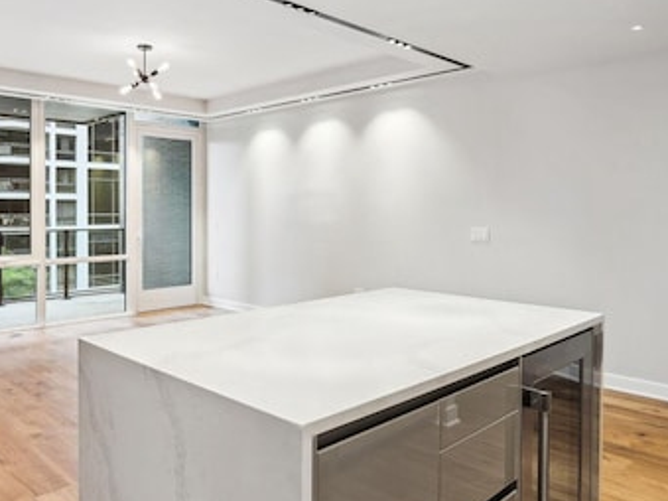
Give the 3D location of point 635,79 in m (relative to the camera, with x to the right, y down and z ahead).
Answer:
(2.19, -1.27, 4.47)

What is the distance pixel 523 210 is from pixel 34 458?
13.3 ft

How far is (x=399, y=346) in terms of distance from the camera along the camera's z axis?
1805mm

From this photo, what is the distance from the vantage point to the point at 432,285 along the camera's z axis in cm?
564

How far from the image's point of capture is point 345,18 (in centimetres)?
359

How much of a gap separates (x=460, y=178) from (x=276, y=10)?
8.10 ft

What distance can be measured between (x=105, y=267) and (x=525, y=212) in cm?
482

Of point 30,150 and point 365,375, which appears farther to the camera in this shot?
point 30,150

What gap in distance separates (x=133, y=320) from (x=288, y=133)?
290 cm

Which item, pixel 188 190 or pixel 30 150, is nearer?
pixel 30 150

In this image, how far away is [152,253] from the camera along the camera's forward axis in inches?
287

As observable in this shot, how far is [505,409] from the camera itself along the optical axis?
1.83 m

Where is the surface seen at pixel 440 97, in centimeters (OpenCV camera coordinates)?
(97, -144, 545)

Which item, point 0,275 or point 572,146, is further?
point 0,275

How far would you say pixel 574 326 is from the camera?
222cm

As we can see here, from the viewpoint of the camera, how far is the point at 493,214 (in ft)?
17.1

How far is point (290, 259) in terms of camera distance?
6793 mm

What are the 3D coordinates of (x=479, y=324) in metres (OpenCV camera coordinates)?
(0.51, 0.26, 2.18)

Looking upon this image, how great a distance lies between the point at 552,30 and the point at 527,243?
1.83 m

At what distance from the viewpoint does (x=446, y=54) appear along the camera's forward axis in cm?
442

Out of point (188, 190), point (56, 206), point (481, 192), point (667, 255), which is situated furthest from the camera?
point (188, 190)

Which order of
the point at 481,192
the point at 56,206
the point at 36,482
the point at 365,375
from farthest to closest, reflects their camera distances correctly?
the point at 56,206
the point at 481,192
the point at 36,482
the point at 365,375

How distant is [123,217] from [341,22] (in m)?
4.38
